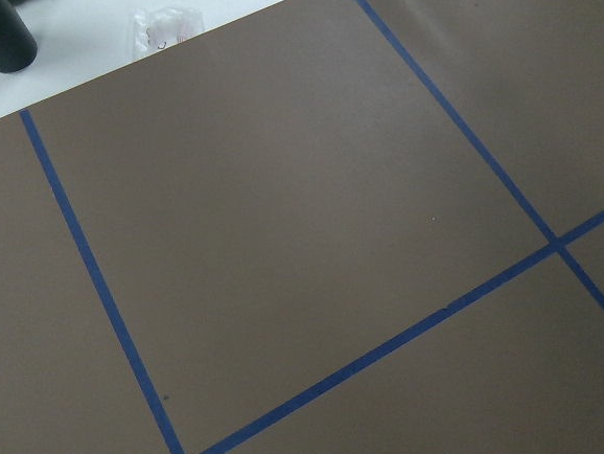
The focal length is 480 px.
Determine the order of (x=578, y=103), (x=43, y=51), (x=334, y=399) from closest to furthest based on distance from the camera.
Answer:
(x=334, y=399) → (x=578, y=103) → (x=43, y=51)

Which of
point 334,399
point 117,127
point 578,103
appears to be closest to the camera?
point 334,399

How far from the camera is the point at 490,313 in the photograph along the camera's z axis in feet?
1.51

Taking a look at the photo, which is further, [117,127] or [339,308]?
[117,127]

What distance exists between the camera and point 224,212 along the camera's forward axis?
0.48 metres

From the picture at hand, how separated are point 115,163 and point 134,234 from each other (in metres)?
0.08

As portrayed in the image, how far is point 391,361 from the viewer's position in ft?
1.44

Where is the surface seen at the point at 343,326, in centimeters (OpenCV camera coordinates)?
(3.8, 9.2, 44.8)

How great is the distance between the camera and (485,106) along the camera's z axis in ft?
1.78

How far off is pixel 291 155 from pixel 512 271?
249 mm

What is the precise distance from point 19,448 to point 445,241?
0.42 metres

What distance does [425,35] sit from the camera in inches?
22.59

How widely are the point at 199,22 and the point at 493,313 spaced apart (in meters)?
0.55

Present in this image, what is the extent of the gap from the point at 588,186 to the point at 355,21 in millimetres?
316

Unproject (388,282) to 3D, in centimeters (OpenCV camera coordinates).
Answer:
(8.2, 5.4, 46.5)

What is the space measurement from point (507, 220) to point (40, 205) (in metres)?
0.47

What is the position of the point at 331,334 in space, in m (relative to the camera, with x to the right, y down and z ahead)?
(0.027, 0.099, 0.445)

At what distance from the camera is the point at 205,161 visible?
0.50 m

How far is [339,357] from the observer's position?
438 mm

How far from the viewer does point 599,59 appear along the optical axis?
0.57 metres

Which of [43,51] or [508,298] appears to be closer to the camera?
[508,298]

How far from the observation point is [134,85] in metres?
0.53

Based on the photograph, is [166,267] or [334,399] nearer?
[334,399]
